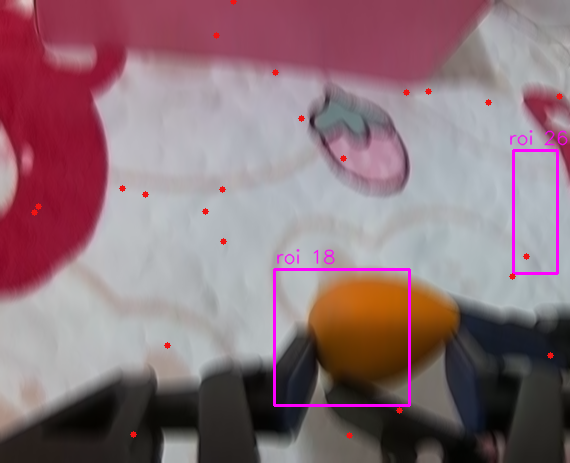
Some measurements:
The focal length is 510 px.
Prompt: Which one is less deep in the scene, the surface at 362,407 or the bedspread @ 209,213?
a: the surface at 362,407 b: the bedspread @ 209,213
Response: a

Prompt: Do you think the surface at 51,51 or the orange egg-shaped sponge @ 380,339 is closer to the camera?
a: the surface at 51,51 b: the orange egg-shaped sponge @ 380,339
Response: b

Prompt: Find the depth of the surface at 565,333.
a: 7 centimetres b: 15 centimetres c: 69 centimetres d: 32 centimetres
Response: b

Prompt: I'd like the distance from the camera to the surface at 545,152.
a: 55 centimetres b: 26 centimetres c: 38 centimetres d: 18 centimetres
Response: c

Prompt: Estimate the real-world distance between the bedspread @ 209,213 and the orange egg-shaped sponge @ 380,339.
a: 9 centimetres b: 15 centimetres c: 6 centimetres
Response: b

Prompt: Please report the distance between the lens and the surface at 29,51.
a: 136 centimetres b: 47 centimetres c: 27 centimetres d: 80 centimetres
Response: c

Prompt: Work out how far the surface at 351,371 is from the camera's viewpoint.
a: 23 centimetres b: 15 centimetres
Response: b

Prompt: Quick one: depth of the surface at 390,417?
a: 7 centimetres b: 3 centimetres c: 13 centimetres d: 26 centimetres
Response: c

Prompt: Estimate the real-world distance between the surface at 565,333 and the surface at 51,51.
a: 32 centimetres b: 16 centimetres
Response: a

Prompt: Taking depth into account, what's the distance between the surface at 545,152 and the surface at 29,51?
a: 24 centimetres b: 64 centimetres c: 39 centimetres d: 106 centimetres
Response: c

